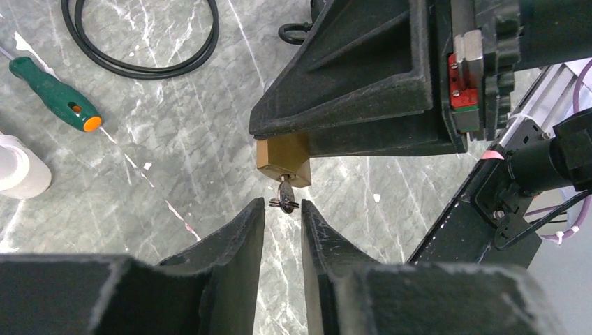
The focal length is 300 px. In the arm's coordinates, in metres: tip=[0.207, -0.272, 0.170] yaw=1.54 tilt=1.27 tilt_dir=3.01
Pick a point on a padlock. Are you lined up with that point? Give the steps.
Padlock: at (283, 160)
Where the gripper would land if lowered straight down: (282, 204)
Gap right in the picture: about -0.004 m
Gap up in the picture: about 0.016 m
Picture right, in the arm's axes = (cos(yaw), sin(yaw)) = (cos(1.54), sin(1.54)) = (0.031, 1.000)
Picture up, in the arm's axes = (-sin(yaw), cos(yaw)) = (-1.000, 0.031)
Move = gap right * picture right + gap up * picture up = -0.004 * (0.031, 1.000) + 0.016 * (-1.000, 0.031) = (-0.016, -0.004) m
New position = tip + move = (0.207, -0.272) + (-0.016, -0.004) = (0.191, -0.276) m
Length of the move = sqrt((-0.016)^2 + (-0.004)^2) = 0.016 m
Lined up (within 0.02 m)? 0.016 < 0.02, so yes
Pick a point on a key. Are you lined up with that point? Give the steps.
Key: at (285, 199)
Where the gripper would land if lowered straight down: (282, 204)
Gap right in the picture: about -0.001 m
Gap up in the picture: about 0.000 m
Picture right, in the arm's axes = (cos(yaw), sin(yaw)) = (cos(1.54), sin(1.54)) = (0.031, 1.000)
Picture up, in the arm's axes = (-sin(yaw), cos(yaw)) = (-1.000, 0.031)
Move = gap right * picture right + gap up * picture up = -0.001 * (0.031, 1.000) + 0.000 * (-1.000, 0.031) = (0.000, -0.001) m
New position = tip + move = (0.207, -0.272) + (0.000, -0.001) = (0.207, -0.273) m
Length of the move = sqrt(0.000^2 + (-0.001)^2) = 0.001 m
Lined up (within 0.02 m)? 0.001 < 0.02, so yes
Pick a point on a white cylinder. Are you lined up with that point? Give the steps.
White cylinder: at (17, 167)
Where the gripper would land if lowered straight down: (282, 204)
Gap right in the picture: about -0.163 m
Gap up in the picture: about 0.036 m
Picture right, in the arm's axes = (cos(yaw), sin(yaw)) = (cos(1.54), sin(1.54)) = (0.031, 1.000)
Picture up, in the arm's axes = (-sin(yaw), cos(yaw)) = (-1.000, 0.031)
Move = gap right * picture right + gap up * picture up = -0.163 * (0.031, 1.000) + 0.036 * (-1.000, 0.031) = (-0.041, -0.162) m
New position = tip + move = (0.207, -0.272) + (-0.041, -0.162) = (0.166, -0.434) m
Length of the move = sqrt((-0.041)^2 + (-0.162)^2) = 0.167 m
Lined up (within 0.02 m)? 0.167 >= 0.02, so no
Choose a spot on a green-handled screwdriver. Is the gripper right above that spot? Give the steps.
Green-handled screwdriver: at (55, 93)
Where the gripper would land if lowered straight down: (282, 204)
Gap right in the picture: about -0.166 m
Gap up in the picture: about 0.110 m
Picture right, in the arm's axes = (cos(yaw), sin(yaw)) = (cos(1.54), sin(1.54)) = (0.031, 1.000)
Picture up, in the arm's axes = (-sin(yaw), cos(yaw)) = (-1.000, 0.031)
Move = gap right * picture right + gap up * picture up = -0.166 * (0.031, 1.000) + 0.110 * (-1.000, 0.031) = (-0.115, -0.163) m
New position = tip + move = (0.207, -0.272) + (-0.115, -0.163) = (0.092, -0.435) m
Length of the move = sqrt((-0.115)^2 + (-0.163)^2) = 0.199 m
Lined up (within 0.02 m)? 0.199 >= 0.02, so no
